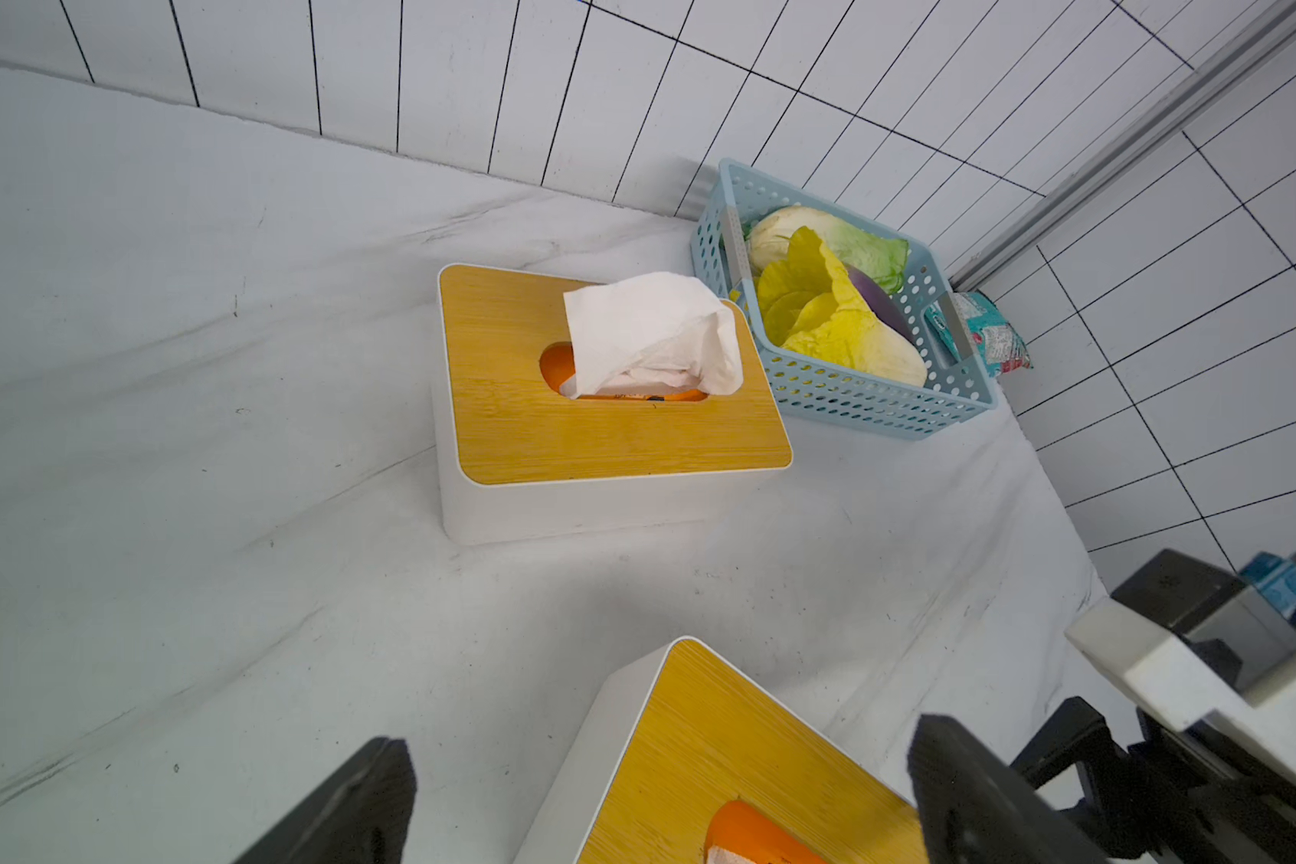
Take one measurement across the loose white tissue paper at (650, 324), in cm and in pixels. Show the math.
True size ≈ 7.0 cm
Opposite edges: (649, 273), (652, 394)
Apparent size = √((652 − 649)² + (394 − 273)²) = 121 px
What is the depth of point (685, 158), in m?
0.529
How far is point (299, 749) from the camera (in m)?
0.250
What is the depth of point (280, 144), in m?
0.393
